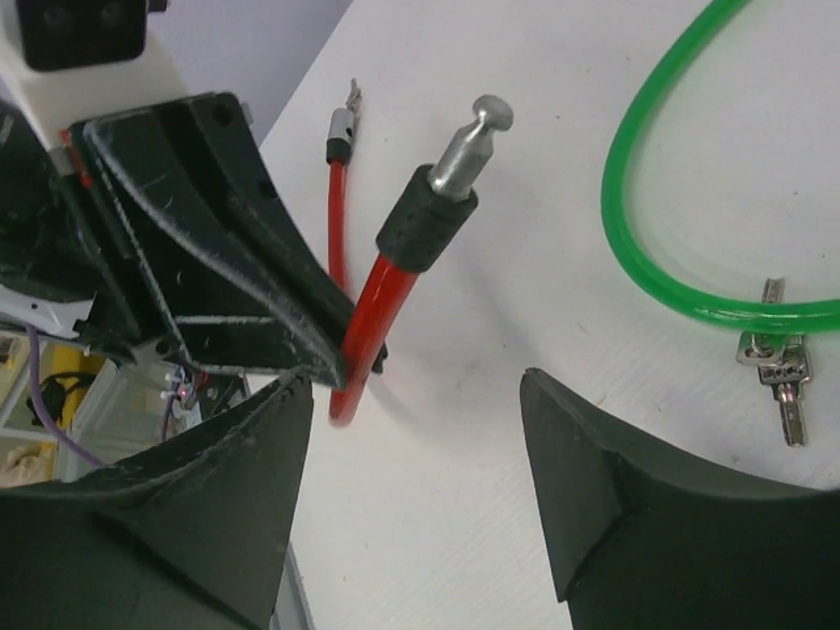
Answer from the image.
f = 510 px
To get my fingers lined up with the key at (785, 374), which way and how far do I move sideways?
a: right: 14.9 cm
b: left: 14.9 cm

a

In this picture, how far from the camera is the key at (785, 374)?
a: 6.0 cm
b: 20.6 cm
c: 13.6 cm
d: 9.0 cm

b

